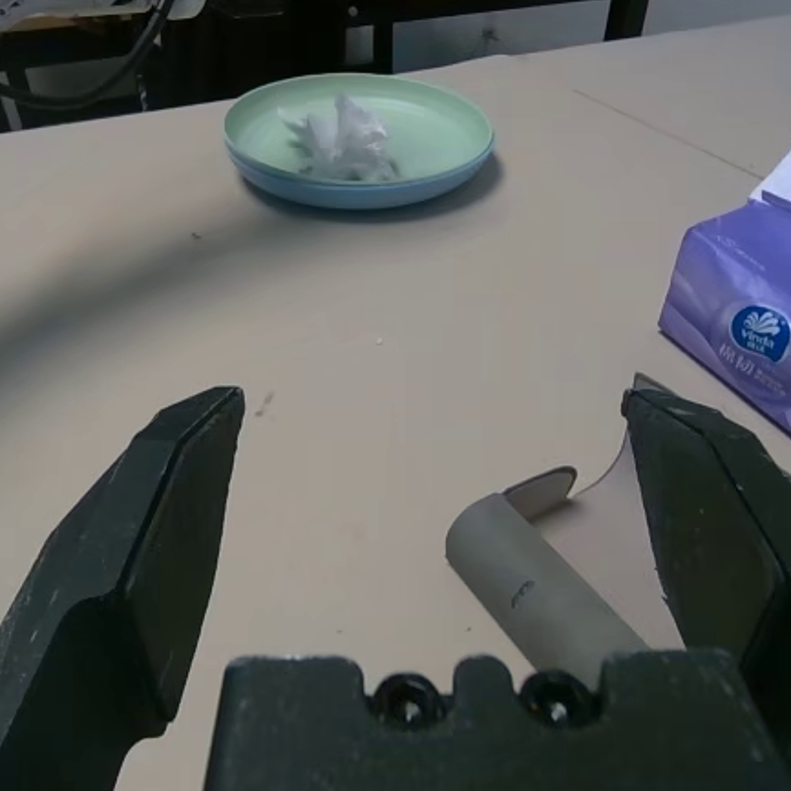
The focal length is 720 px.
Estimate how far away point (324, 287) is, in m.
0.380
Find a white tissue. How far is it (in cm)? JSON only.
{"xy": [348, 147], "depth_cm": 44.6}
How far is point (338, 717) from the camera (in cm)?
5.7
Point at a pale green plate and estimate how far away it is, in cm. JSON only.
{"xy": [441, 134], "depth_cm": 52.4}
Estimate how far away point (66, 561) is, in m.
0.079
